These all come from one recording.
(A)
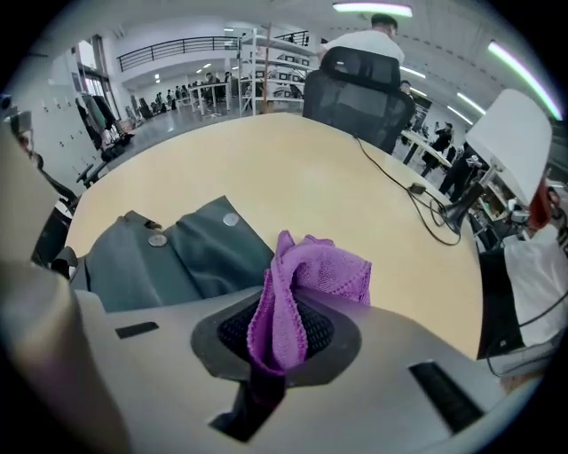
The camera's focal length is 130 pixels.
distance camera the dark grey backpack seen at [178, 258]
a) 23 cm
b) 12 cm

b) 12 cm

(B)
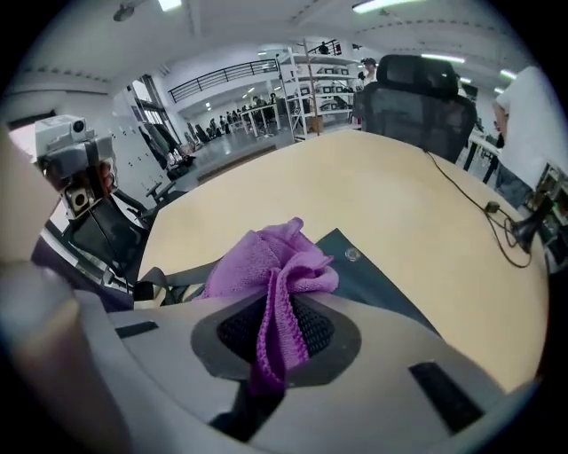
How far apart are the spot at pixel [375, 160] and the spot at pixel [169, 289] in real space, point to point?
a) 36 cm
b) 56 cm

b) 56 cm

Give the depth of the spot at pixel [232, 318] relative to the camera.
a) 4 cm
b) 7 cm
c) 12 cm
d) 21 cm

b) 7 cm

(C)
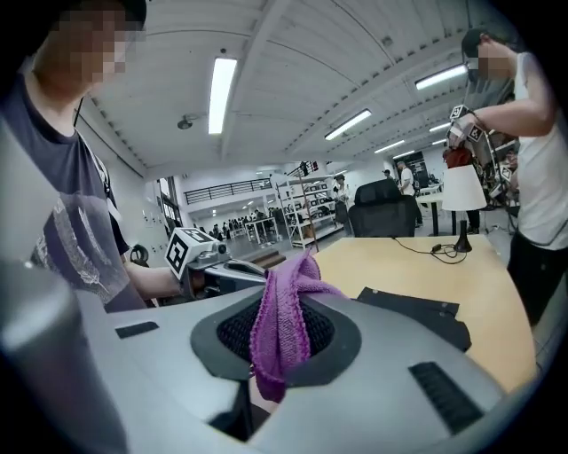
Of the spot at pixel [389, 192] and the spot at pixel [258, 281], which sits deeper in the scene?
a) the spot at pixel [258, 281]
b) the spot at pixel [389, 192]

b) the spot at pixel [389, 192]

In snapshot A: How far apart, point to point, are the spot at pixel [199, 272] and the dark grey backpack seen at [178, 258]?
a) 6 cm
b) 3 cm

b) 3 cm

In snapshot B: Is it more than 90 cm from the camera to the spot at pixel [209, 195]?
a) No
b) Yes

a) No

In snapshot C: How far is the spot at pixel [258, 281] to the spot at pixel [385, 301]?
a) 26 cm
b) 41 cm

b) 41 cm

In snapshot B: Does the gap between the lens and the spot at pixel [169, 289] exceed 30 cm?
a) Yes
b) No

b) No

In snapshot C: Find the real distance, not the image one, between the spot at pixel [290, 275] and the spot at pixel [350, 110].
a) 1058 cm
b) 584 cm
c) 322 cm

c) 322 cm

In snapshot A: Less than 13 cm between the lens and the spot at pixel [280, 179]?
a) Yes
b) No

b) No

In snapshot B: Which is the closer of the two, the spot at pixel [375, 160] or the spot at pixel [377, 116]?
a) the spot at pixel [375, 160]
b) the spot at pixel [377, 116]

a) the spot at pixel [375, 160]

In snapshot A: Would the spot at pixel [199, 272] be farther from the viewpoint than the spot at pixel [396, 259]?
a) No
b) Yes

a) No

